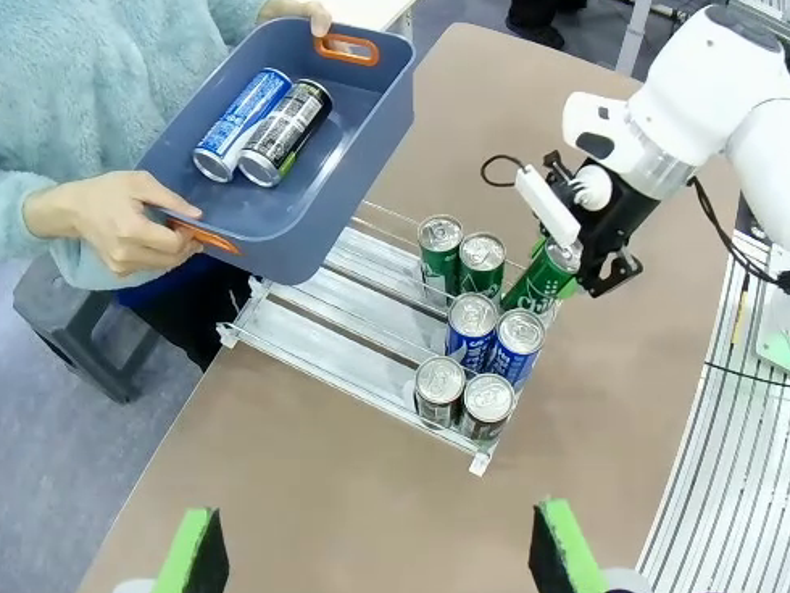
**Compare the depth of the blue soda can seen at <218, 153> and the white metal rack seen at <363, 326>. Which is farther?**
The white metal rack is the more distant one.

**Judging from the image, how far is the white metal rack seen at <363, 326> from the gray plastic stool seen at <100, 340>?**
My estimate is 1330 millimeters.

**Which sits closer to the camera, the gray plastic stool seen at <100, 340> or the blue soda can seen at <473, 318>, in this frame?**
I'd say the blue soda can.

